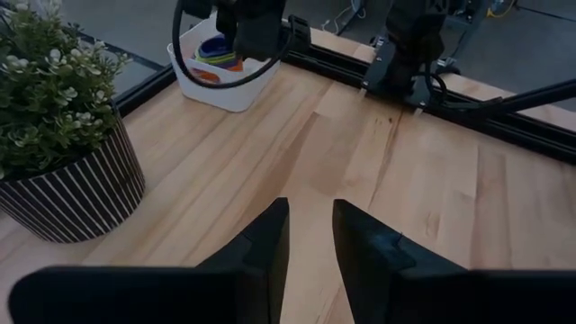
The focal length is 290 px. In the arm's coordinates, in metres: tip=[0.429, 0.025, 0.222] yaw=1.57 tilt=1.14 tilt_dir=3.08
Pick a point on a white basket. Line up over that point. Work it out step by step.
White basket: at (232, 99)
Spot straight below the gripper: below the picture
Error right in the picture ~ -0.081 m
Error up in the picture ~ 0.339 m
Picture right, in the arm's axes = (cos(yaw), sin(yaw)) = (cos(1.57), sin(1.57)) = (0.001, 1.000)
Picture up, in the arm's axes = (-sin(yaw), cos(yaw)) = (-1.000, 0.001)
Move = error right * picture right + error up * picture up = -0.081 * (0.001, 1.000) + 0.339 * (-1.000, 0.001) = (-0.339, -0.081) m
New position = tip + move = (0.429, 0.025) + (-0.339, -0.081) = (0.090, -0.056) m
Distance to move = sqrt((-0.339)**2 + (-0.081)**2) = 0.349 m
Lined up already (within 0.02 m)? 0.349 >= 0.02, so no
